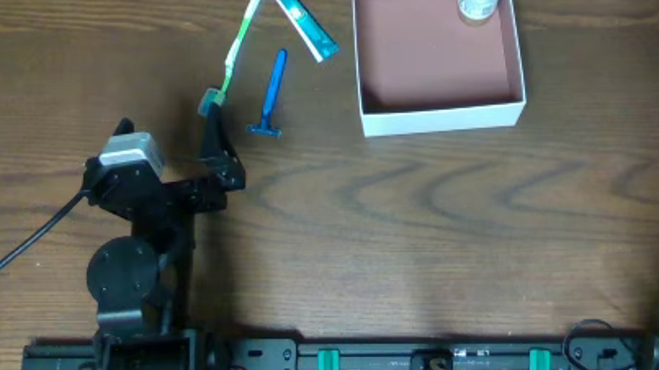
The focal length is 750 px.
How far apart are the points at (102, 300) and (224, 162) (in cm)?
16.7
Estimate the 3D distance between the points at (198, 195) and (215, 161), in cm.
3.6
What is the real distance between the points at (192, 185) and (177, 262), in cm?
7.0
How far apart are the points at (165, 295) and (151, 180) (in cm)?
11.6
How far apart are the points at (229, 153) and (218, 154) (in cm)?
5.3
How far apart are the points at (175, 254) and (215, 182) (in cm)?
8.4
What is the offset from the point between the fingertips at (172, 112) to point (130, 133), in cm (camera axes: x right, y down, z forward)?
-4.4, 2.2, 0.3
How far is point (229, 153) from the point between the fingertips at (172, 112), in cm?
7.6
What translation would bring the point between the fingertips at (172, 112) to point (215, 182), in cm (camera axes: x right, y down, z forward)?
5.0, 6.8, -2.9
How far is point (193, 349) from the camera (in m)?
0.645
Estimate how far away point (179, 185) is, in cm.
69.6
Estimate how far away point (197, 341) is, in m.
0.658
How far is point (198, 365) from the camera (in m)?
0.657
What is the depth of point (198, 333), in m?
0.665
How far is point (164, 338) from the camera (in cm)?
65.9
